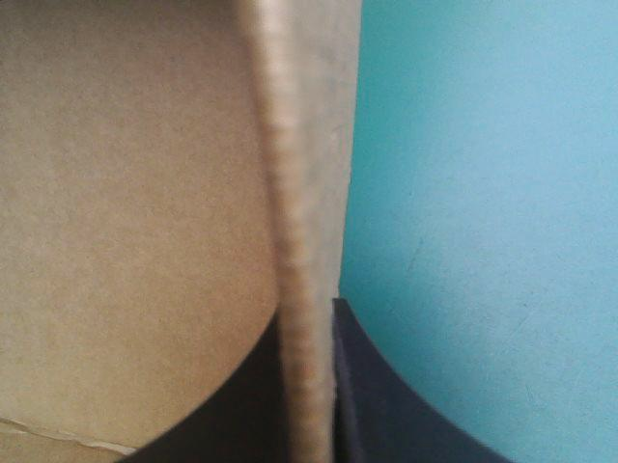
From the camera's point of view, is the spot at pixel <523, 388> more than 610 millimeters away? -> no
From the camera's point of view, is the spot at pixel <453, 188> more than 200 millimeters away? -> yes
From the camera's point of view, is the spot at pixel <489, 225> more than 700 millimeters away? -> no
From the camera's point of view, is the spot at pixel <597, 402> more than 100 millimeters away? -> yes
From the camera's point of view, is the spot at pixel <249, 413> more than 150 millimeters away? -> no
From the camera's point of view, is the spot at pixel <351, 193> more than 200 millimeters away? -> yes
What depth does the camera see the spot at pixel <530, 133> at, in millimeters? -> Close to 357 millimeters.
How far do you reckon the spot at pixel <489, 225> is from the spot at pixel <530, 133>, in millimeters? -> The distance is about 77 millimeters.
